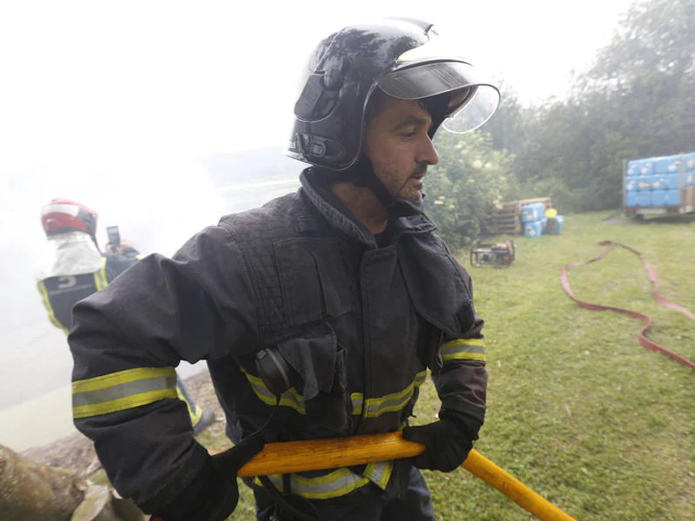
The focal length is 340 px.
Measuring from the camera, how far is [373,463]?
4.67 feet

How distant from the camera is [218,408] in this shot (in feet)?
13.5

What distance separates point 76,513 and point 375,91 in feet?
9.53

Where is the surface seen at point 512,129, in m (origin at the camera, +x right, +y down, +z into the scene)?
(9.72, -7.70, 19.94)

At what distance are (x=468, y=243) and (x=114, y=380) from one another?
1059cm

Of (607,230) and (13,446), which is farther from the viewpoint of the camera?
(607,230)

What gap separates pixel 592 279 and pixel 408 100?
23.6 feet

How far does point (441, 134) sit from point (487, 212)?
3123 millimetres

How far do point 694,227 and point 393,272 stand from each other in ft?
42.4

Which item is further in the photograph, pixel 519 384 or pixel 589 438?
pixel 519 384

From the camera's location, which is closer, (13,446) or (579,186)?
(13,446)

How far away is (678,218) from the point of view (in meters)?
11.3

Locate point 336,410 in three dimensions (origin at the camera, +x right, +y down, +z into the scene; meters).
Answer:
(-0.04, 0.54, 1.22)

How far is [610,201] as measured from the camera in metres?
16.2

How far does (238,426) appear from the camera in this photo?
4.40 feet

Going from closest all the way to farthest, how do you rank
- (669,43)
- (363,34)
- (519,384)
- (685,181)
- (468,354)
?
1. (363,34)
2. (468,354)
3. (519,384)
4. (685,181)
5. (669,43)

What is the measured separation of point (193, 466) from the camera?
1015 mm

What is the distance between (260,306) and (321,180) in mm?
645

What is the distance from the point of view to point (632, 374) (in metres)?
3.83

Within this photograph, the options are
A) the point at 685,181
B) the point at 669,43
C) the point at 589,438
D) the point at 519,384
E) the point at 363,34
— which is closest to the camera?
the point at 363,34

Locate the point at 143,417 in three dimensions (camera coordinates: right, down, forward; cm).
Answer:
(-57, 44, 94)

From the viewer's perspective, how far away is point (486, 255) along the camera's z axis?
840cm

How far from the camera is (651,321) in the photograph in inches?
192
